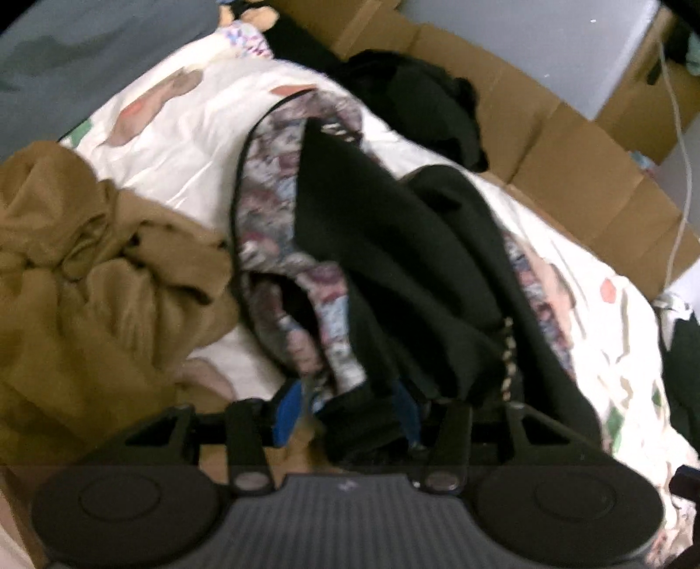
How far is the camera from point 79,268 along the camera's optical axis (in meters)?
0.171

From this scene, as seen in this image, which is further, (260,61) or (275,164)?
(260,61)

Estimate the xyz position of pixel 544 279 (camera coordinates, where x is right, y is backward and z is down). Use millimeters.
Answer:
(266, -379, -39)

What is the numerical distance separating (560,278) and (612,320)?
13.9 cm

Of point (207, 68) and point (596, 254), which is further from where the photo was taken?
point (596, 254)

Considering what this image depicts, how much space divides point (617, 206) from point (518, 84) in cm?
28.5

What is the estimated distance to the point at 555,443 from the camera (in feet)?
0.225

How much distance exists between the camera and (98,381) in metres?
0.114

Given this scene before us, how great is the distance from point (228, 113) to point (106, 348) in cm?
30.5

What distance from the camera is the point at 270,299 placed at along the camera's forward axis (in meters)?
0.209

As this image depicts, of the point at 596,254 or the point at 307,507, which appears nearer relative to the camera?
the point at 307,507

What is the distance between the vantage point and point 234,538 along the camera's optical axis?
0.042 metres

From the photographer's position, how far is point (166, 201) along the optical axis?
267 mm

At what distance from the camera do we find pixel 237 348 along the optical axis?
0.217 meters

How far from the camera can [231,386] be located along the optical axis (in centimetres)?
20.1

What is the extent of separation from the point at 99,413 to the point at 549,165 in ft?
2.198

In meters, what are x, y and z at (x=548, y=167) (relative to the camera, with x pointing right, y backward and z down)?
(0.366, -0.468, -0.257)

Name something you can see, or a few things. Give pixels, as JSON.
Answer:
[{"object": "brown crumpled garment", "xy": [87, 271]}]
